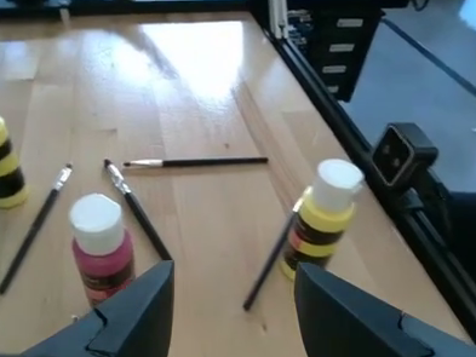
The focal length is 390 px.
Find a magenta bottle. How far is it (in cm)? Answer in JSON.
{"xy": [103, 251], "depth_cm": 20.9}
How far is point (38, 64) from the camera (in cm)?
50.3
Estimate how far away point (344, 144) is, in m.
0.425
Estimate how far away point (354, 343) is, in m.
0.072
